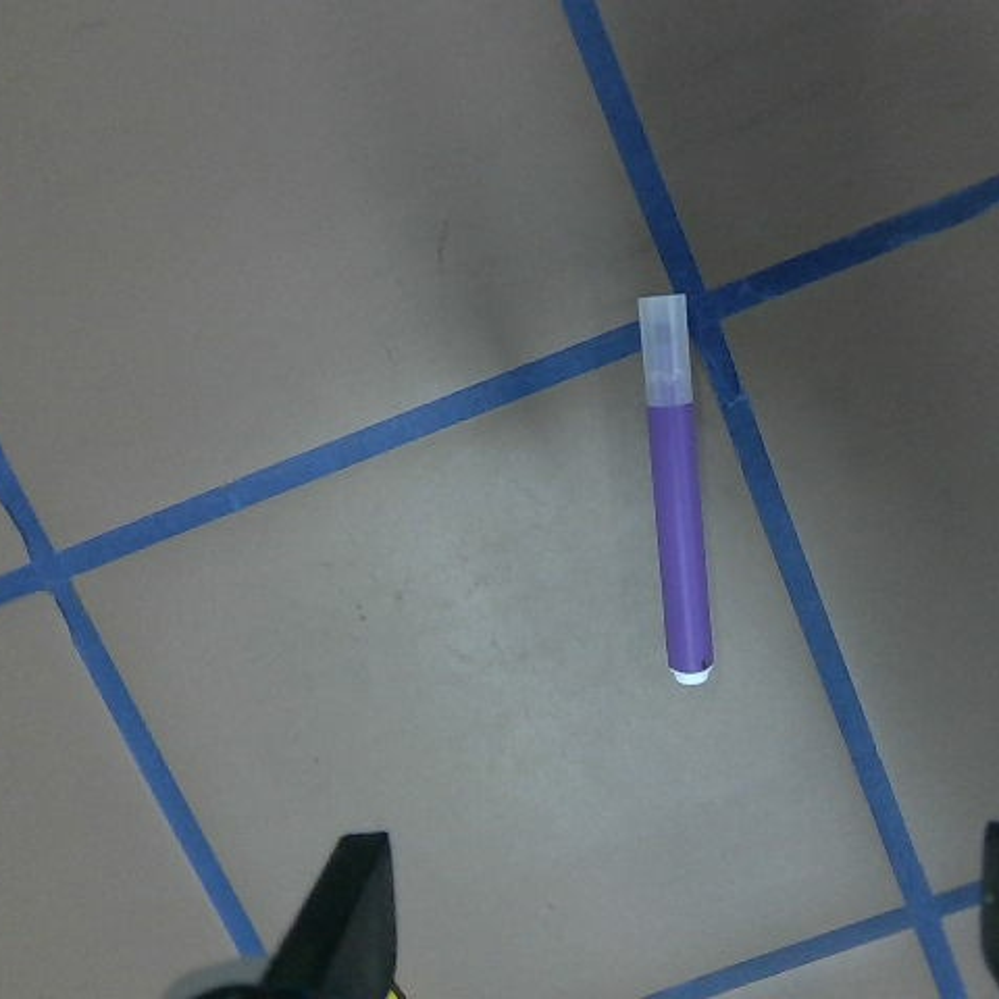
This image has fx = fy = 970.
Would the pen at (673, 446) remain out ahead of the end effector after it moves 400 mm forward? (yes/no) no
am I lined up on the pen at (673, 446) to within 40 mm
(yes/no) no
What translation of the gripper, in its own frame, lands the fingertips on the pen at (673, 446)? right by 8 mm, then up by 58 mm, then forward by 165 mm
